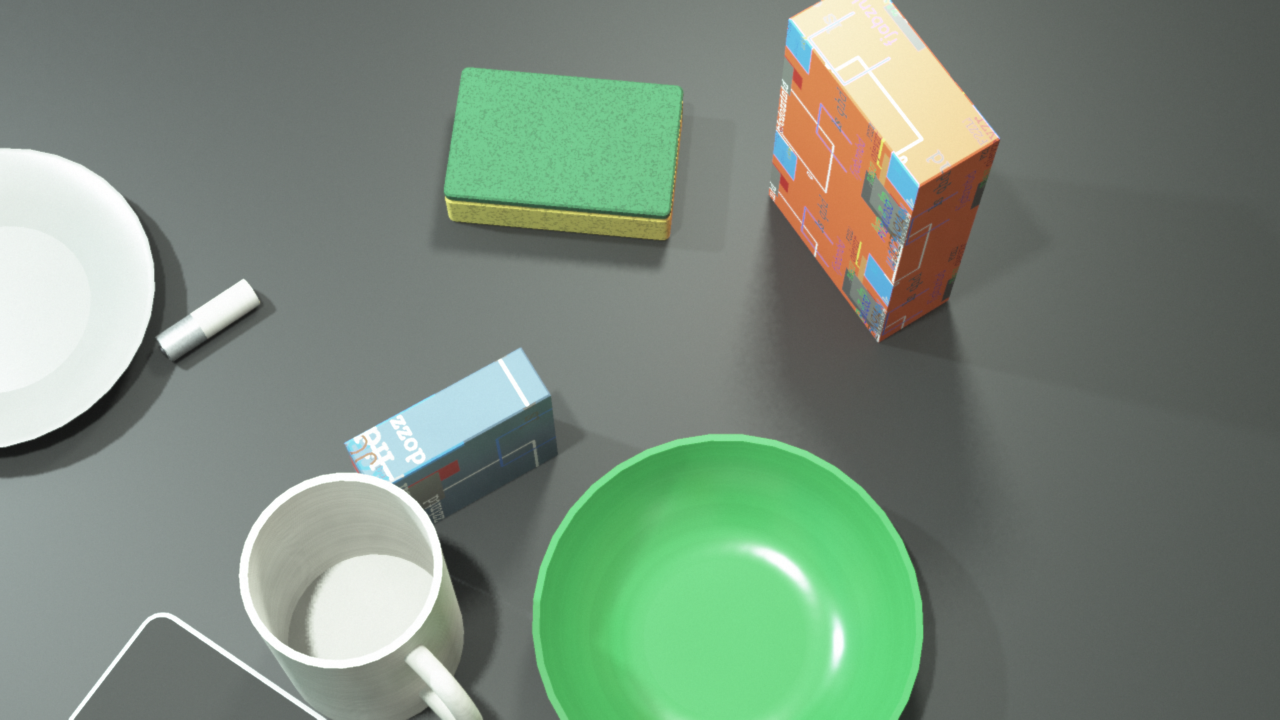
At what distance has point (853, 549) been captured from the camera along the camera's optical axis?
3.143 feet

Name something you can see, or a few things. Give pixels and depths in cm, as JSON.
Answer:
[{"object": "battery", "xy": [207, 320], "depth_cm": 100.9}]

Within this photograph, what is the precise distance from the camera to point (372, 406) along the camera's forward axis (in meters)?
1.007

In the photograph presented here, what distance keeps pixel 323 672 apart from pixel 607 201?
0.277m

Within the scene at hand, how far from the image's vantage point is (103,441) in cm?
100.1

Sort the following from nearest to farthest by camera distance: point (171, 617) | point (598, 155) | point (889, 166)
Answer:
point (889, 166) → point (171, 617) → point (598, 155)

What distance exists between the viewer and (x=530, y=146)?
1.024 meters

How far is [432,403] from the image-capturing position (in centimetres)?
92.3

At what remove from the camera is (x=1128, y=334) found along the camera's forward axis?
101.9 cm

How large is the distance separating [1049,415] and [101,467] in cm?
44.4

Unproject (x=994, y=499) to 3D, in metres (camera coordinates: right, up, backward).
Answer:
(0.164, -0.064, -0.988)

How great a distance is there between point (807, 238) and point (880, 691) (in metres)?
0.227

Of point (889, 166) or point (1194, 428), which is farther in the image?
point (1194, 428)

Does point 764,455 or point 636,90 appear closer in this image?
point 764,455

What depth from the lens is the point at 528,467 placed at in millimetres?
989

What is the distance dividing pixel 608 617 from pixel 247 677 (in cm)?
16.2

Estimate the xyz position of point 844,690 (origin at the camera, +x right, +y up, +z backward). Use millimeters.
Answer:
(90, -146, -943)

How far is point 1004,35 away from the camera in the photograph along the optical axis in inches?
42.53
